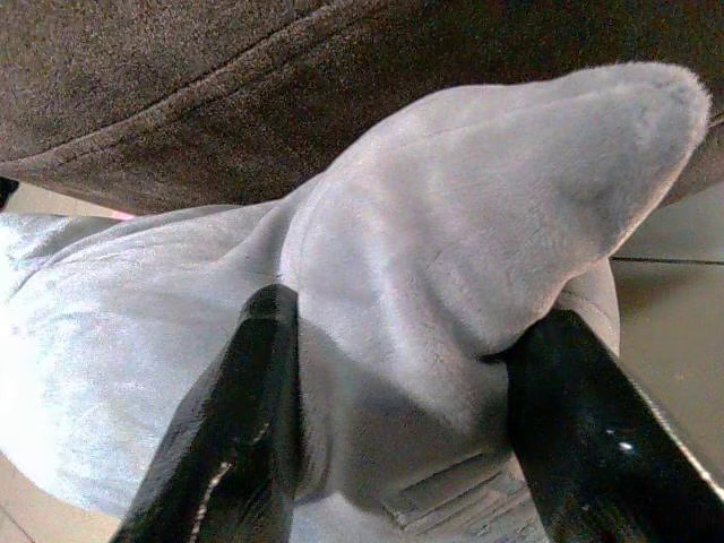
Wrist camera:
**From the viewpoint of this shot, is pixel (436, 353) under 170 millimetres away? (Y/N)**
Y

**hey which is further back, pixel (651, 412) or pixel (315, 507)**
It's pixel (315, 507).

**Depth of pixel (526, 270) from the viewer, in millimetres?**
It's about 67 millimetres away.

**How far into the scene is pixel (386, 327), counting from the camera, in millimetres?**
The depth is 73 millimetres.

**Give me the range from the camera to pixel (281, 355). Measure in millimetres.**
I'd say 73 millimetres.

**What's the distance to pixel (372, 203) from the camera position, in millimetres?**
Maybe 79 millimetres.

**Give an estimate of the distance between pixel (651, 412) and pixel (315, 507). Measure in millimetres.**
57 millimetres or so.

